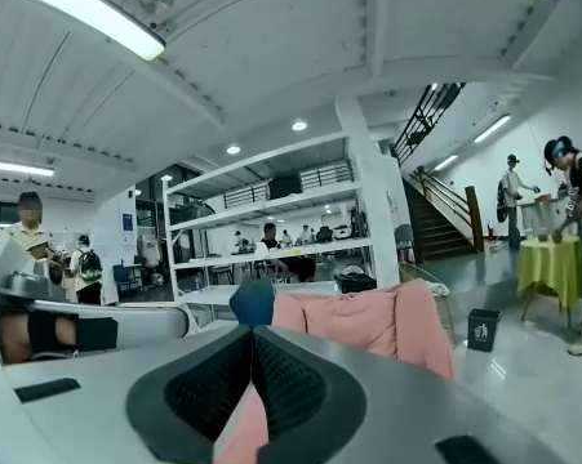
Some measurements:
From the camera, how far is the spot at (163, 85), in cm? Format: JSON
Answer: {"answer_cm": 134.3}
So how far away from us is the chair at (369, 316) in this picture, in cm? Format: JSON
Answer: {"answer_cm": 70.8}
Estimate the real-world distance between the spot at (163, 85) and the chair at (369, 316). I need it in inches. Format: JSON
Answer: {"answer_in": 93.0}
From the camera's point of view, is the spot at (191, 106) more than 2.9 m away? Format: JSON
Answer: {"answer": false}
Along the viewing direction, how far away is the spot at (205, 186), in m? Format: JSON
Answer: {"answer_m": 1.993}
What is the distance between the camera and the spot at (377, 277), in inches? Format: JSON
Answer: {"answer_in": 66.6}
